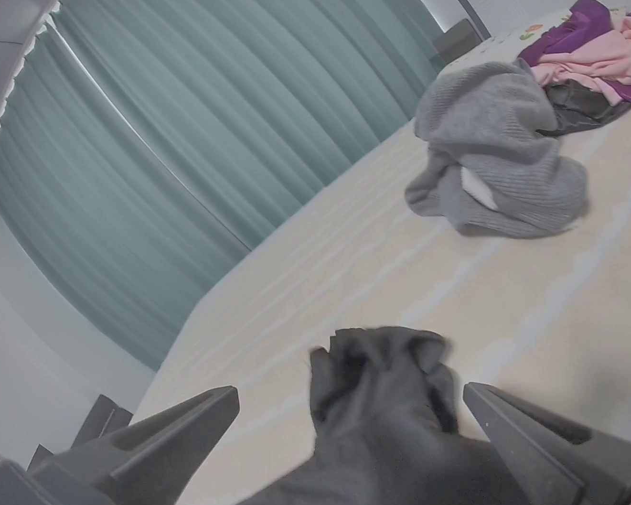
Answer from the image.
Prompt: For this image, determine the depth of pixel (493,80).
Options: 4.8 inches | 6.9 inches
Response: 6.9 inches

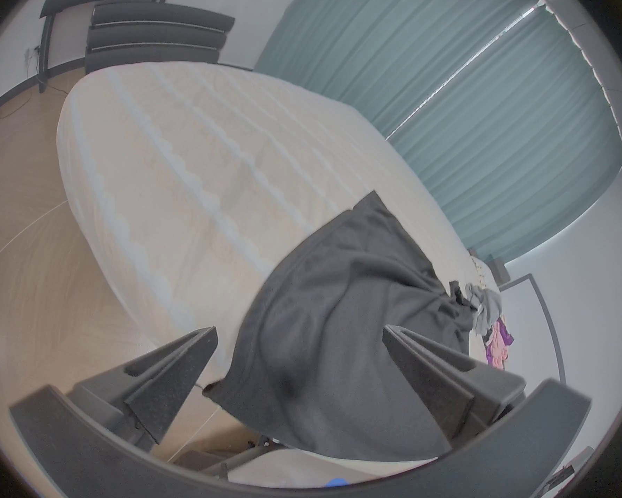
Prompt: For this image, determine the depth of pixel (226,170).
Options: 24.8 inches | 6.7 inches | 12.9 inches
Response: 6.7 inches

